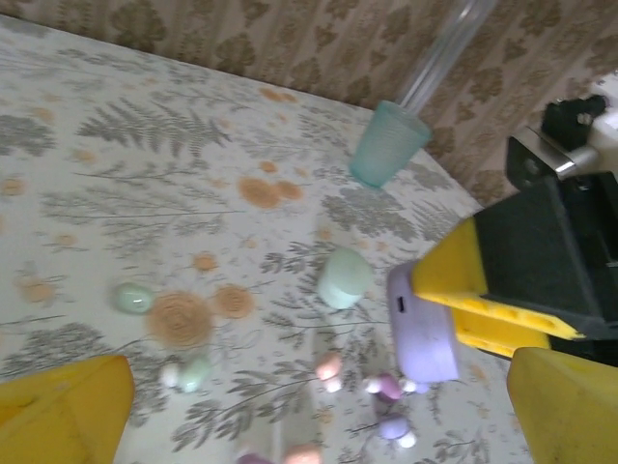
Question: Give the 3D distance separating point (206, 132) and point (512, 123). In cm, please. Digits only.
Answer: 57.6

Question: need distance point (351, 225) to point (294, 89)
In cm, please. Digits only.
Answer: 36.3

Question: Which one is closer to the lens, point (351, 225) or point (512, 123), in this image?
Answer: point (351, 225)

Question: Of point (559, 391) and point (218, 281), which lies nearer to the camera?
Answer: point (559, 391)

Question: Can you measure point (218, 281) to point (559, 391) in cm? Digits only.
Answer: 23.3

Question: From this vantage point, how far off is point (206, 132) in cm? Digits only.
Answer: 41.4

